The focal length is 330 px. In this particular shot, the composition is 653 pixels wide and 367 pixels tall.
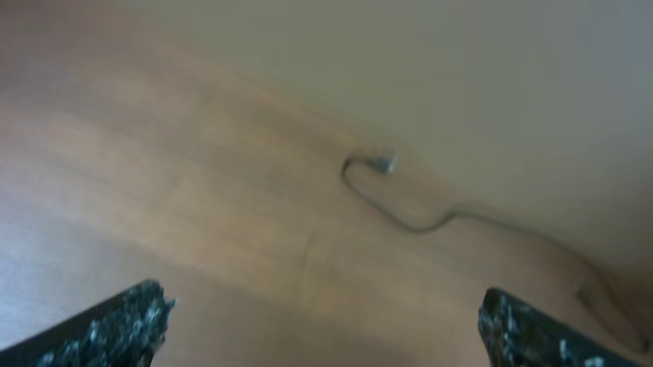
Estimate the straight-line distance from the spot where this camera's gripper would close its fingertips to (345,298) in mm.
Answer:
277

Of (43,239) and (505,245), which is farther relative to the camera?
(505,245)

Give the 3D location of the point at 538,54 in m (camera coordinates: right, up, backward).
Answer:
(0.330, 0.203, -0.511)

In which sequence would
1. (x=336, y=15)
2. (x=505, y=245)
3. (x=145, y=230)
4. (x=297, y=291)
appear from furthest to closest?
(x=505, y=245), (x=336, y=15), (x=297, y=291), (x=145, y=230)

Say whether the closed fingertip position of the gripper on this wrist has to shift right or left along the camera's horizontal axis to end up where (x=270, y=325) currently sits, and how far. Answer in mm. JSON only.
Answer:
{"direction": "left", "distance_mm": 50}

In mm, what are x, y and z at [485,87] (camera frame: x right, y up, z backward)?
(267, 164, -555)

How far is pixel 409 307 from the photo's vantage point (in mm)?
391

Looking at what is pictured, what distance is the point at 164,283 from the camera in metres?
0.280

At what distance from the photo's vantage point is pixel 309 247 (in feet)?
1.253

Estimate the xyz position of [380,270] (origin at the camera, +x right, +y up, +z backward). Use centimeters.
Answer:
(6.6, -10.7, -40.9)

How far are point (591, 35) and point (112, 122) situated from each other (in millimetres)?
662

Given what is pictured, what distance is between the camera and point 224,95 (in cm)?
50.6

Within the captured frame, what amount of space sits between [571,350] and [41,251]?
330mm

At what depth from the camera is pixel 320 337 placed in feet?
1.027

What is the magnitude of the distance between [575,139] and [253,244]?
0.601m

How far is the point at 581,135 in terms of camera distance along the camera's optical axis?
587mm

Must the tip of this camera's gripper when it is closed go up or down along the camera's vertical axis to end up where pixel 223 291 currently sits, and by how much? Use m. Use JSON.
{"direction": "down", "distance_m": 0.063}

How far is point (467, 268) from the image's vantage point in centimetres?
49.6

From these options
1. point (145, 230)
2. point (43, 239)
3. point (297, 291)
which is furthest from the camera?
point (297, 291)

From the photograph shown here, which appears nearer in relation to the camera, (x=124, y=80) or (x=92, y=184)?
(x=92, y=184)

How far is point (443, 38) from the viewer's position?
0.515 metres

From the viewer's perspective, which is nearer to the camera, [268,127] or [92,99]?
[92,99]

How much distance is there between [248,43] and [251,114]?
14.2cm

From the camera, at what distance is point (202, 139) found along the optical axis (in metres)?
0.420

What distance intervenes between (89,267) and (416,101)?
1.714 ft

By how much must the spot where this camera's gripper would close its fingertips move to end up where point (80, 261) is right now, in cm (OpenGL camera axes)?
(-19.6, -2.8, -16.6)

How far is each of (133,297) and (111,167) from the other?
0.307m
